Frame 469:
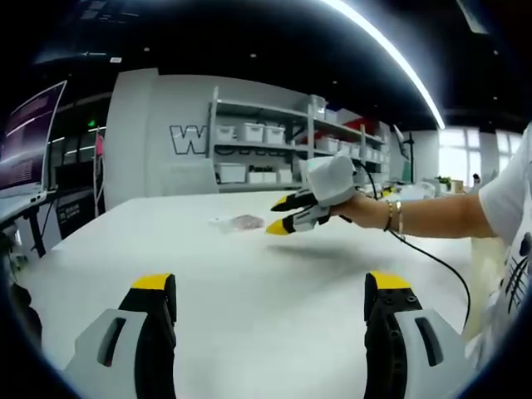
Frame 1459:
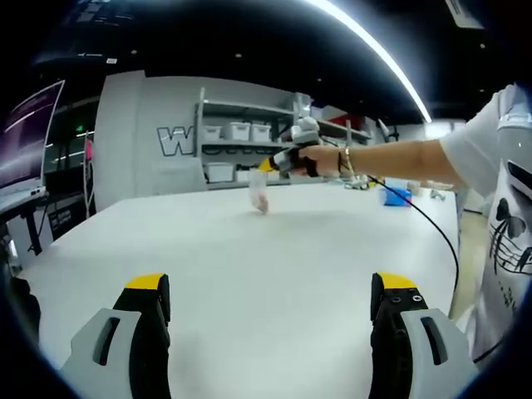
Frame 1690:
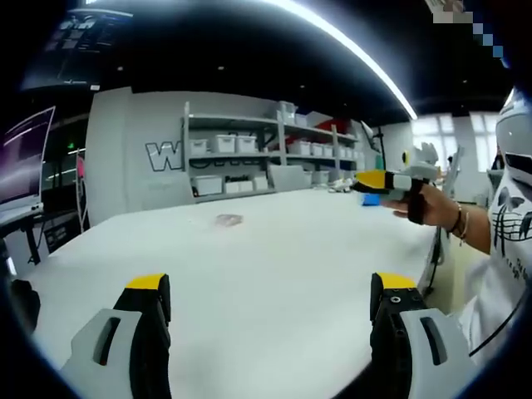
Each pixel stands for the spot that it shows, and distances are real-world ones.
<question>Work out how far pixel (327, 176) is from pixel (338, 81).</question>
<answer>~202.7 centimeters</answer>
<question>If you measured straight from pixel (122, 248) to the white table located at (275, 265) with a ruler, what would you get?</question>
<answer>~36.6 centimeters</answer>
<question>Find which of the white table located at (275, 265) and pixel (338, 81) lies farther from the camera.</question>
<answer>pixel (338, 81)</answer>
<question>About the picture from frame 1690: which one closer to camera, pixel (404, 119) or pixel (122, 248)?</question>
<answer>pixel (122, 248)</answer>
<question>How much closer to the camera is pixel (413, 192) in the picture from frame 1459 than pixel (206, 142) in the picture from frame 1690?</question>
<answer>152.5 centimeters</answer>
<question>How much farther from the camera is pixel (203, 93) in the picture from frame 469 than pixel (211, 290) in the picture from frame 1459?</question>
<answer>230.1 centimeters</answer>
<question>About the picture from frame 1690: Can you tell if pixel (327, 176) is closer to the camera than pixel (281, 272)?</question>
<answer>nope</answer>
